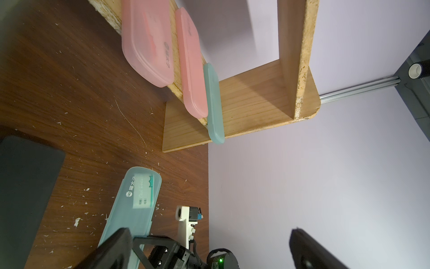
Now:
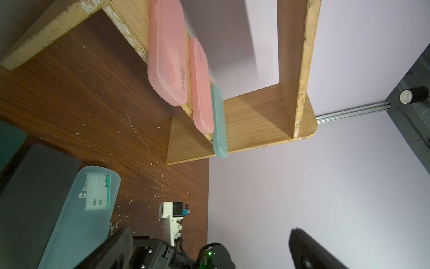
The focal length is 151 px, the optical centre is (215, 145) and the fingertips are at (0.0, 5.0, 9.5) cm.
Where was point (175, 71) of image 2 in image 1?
[156, 45]
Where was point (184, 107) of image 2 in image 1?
[172, 88]
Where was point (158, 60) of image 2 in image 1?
[133, 30]
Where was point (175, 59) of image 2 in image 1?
[155, 31]
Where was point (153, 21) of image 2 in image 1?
out of view
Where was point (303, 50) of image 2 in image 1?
[306, 10]
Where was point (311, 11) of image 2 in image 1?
out of view
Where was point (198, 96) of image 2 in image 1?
[188, 75]
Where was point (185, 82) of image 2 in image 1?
[171, 59]
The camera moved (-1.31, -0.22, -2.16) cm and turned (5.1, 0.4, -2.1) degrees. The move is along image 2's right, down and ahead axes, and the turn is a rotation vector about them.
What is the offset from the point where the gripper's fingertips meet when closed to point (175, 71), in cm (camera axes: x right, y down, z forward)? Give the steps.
In image 1: (156, 45)
Lens distortion: small
Without the rotation = (156, 45) rotated by (-5.1, -0.4, 2.1) degrees = (161, 61)
Parallax in x = 161 - 175 = -14 px
Pixels from centre = 161 - 215 = -54 px
Depth = (focal length × move right - pixels from centre × move ahead) / parallax = (151 × (-1.31) - (-54) × (-2.16)) / (-14) = (-197.81 - 116.64) / (-14) = -314.45 / (-14) = 22.5 cm
Right of the camera ≈ -6.0 cm
Down from the camera ≈ -10.4 cm
From the fingertips = (right, down, depth) - fingertips = (-6.0, -10.4, 22.5) - (0.0, 5.0, 9.5) = (-6.0, -15.4, 13.0) cm
If I closed now, would that point be between the fingertips? no
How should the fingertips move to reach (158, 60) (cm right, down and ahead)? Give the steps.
In image 1: (133, 30)
Lens distortion: small
Without the rotation = (133, 30) rotated by (-5.1, -0.4, 2.1) degrees = (140, 47)
Parallax in x = 140 - 158 = -18 px
Pixels from centre = 140 - 215 = -75 px
Depth = (focal length × move right - pixels from centre × move ahead) / parallax = (151 × (-1.31) - (-75) × (-2.16)) / (-18) = (-197.81 - 162) / (-18) = -359.81 / (-18) = 20.0 cm
Right of the camera ≈ -7.5 cm
Down from the camera ≈ -10.7 cm
From the fingertips = (right, down, depth) - fingertips = (-7.5, -10.7, 20.0) - (0.0, 5.0, 9.5) = (-7.5, -15.7, 10.5) cm
If I closed now, would that point be between the fingertips? no
